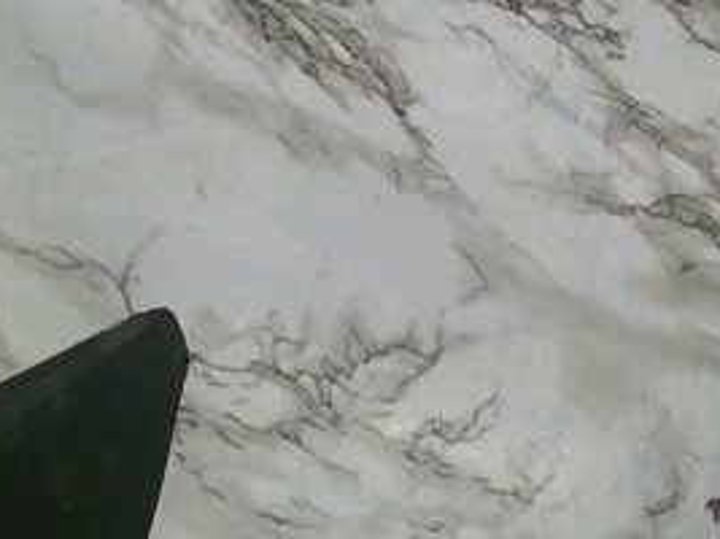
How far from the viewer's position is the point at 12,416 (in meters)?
0.113

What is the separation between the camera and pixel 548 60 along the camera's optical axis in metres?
0.359

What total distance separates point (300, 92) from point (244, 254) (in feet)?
0.172

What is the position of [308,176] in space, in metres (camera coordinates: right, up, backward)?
(-0.014, 0.028, -0.321)

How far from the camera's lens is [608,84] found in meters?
0.368

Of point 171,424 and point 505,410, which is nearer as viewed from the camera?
point 171,424

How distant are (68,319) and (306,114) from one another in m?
0.089

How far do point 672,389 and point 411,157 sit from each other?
4.91 inches

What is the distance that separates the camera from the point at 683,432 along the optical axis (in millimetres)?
362

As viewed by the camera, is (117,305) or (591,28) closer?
(117,305)

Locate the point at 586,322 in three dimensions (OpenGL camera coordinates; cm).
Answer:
(7.7, -1.8, -35.2)

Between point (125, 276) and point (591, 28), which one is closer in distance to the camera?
point (125, 276)

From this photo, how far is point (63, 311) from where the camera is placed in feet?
0.954

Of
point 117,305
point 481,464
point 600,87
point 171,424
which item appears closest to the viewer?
point 171,424

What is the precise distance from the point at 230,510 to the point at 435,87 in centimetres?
14.3

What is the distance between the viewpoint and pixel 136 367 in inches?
5.54

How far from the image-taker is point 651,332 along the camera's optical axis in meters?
0.362

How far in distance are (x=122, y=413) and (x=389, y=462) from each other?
0.628ft

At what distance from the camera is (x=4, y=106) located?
0.291 m

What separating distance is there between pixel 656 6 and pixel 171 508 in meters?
0.243

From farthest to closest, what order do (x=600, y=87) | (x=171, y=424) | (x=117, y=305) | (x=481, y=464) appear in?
(x=600, y=87)
(x=481, y=464)
(x=117, y=305)
(x=171, y=424)

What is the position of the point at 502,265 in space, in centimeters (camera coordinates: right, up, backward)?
(4.7, 0.1, -34.3)

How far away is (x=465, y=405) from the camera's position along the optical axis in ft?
1.088
